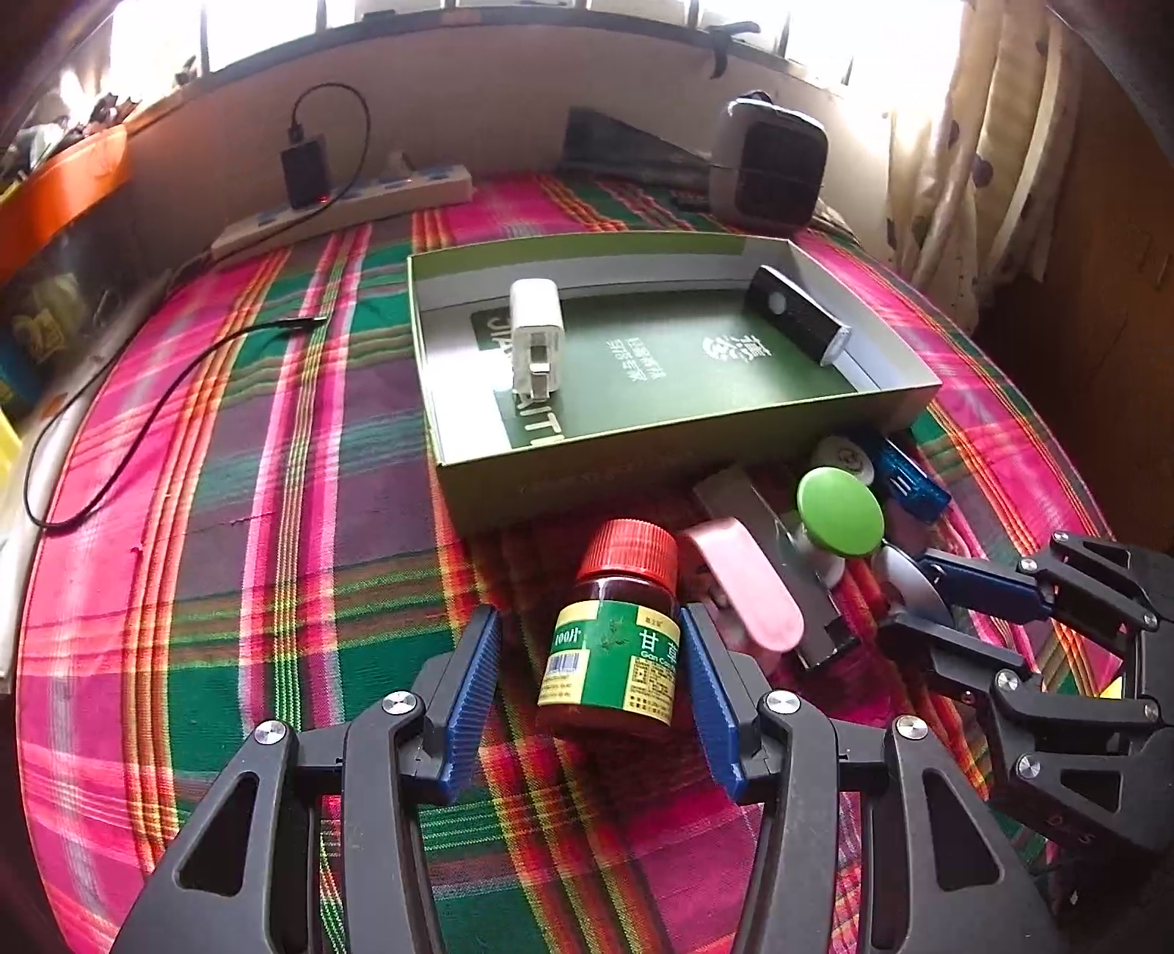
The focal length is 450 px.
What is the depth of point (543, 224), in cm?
29.8
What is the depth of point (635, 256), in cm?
23.1
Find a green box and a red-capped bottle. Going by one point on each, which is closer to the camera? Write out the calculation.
Green box: pixel (679, 382), depth ~ 19.6 cm
Red-capped bottle: pixel (617, 634), depth ~ 9.8 cm
Depths: 9.8 < 19.6
Answer: red-capped bottle
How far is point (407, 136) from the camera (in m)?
0.34
